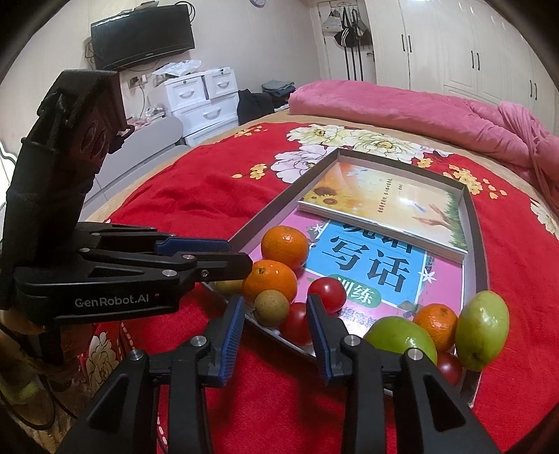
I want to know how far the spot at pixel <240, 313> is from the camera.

Approximately 10.2 cm.

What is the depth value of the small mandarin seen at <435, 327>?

Approximately 10.3 cm.

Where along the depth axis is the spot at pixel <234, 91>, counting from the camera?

Approximately 124.2 cm.

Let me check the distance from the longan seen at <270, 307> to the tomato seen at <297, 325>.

Approximately 2.2 cm.

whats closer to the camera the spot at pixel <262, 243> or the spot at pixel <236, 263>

The spot at pixel <236, 263>.

